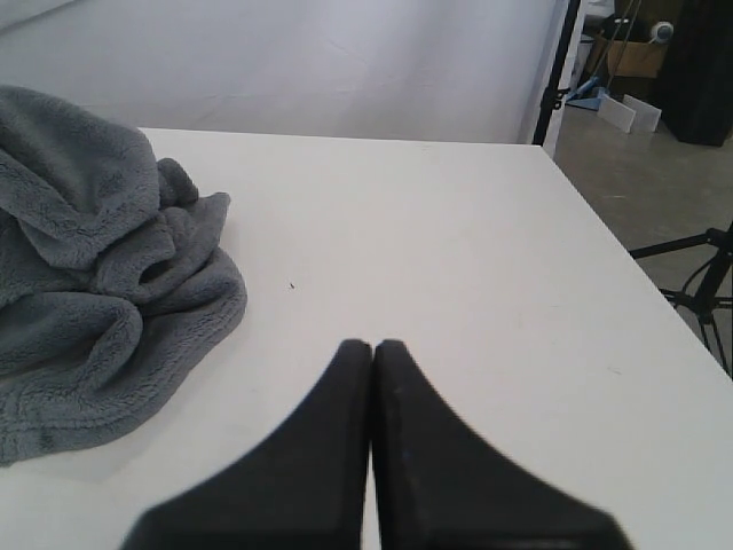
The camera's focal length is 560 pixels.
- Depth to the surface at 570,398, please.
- 14.2 inches
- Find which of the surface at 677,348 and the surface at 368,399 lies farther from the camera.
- the surface at 677,348
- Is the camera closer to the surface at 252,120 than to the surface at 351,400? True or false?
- false
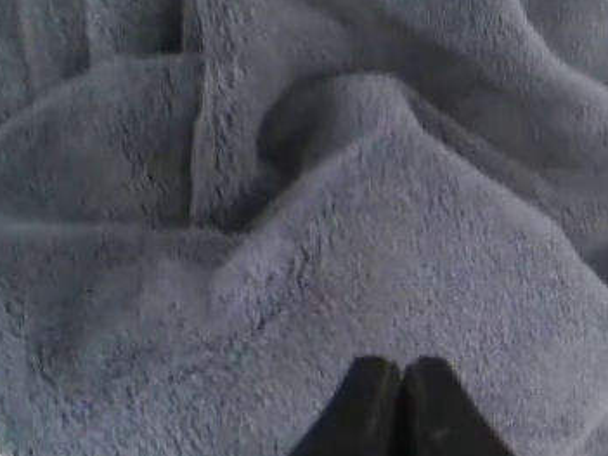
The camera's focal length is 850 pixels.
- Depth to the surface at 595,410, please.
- 8.5 inches
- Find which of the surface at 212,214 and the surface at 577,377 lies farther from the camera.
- the surface at 212,214
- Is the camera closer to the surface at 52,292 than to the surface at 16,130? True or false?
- true
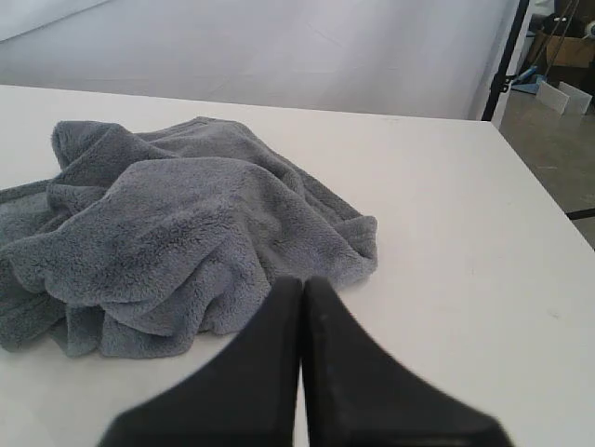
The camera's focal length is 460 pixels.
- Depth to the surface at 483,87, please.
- 45.1 inches
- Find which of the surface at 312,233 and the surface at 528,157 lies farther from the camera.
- the surface at 528,157
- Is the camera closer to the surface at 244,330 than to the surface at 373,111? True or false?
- true
